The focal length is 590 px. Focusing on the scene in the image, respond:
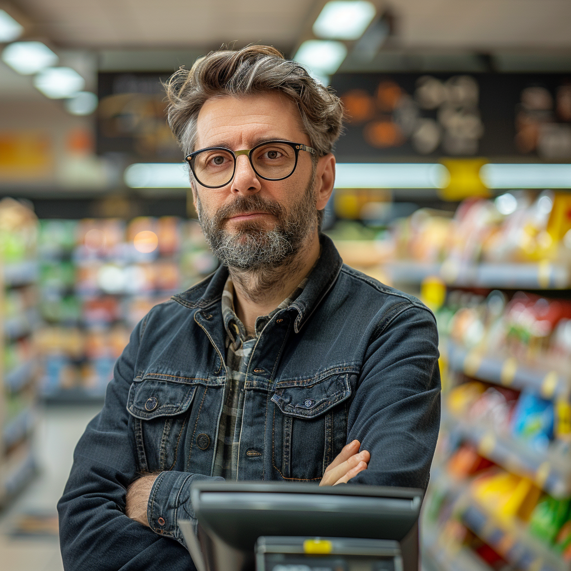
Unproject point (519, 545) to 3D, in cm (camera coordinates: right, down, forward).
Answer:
(112, 124, 284)

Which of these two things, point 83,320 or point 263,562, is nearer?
point 263,562

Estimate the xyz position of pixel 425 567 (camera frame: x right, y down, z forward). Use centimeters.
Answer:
(88, 177, 371)

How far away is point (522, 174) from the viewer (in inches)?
320

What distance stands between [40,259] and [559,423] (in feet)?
27.0

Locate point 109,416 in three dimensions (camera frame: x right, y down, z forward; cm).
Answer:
(-47, 35, 157)

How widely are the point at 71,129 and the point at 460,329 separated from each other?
729 centimetres

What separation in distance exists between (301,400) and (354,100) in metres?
3.79

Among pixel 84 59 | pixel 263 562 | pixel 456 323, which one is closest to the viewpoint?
pixel 263 562

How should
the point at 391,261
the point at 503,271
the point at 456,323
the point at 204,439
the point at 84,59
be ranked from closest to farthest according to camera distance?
1. the point at 204,439
2. the point at 503,271
3. the point at 456,323
4. the point at 391,261
5. the point at 84,59

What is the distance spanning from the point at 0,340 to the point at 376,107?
3.63 m

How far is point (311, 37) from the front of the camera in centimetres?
399

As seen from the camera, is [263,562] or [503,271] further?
[503,271]

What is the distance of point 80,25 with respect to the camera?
196 inches

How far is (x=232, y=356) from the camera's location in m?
1.55

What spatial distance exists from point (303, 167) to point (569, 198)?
187 cm

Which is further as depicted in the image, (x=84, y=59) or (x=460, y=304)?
(x=84, y=59)

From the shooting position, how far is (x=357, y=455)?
122 centimetres

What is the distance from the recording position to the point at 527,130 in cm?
482

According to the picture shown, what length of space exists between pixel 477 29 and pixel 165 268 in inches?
225

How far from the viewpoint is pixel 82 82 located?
235 inches

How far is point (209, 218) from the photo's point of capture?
151 cm

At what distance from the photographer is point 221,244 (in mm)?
1483
